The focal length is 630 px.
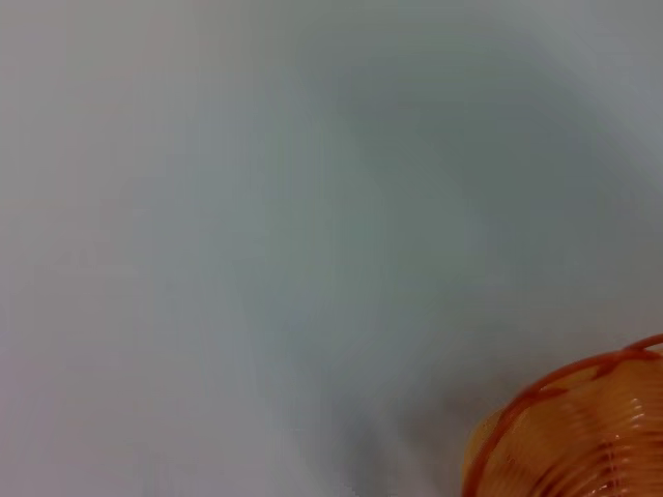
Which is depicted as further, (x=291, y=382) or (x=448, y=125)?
(x=448, y=125)

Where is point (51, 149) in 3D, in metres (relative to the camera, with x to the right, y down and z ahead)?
(-0.103, -0.038, 0.240)

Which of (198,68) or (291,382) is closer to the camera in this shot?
(291,382)

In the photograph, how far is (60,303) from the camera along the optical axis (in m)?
0.220

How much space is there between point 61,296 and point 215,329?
0.178 ft

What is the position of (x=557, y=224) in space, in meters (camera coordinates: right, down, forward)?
(0.091, -0.011, 0.247)

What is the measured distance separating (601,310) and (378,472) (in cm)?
10.2

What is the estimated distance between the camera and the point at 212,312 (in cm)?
22.3

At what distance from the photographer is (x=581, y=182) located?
0.255m

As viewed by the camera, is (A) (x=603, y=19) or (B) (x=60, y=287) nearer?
(B) (x=60, y=287)

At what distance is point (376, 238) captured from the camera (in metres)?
0.238

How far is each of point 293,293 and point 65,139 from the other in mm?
105

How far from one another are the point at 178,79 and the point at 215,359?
0.115 m

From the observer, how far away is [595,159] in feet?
0.851

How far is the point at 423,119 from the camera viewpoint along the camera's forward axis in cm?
25.9

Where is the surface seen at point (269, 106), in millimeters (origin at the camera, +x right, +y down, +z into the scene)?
(-22, -59, 254)

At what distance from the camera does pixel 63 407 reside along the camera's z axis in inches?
8.17

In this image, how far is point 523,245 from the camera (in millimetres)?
243

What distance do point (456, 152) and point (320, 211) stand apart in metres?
0.061

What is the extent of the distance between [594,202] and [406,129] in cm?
7.9

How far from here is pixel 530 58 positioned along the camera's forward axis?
275 mm
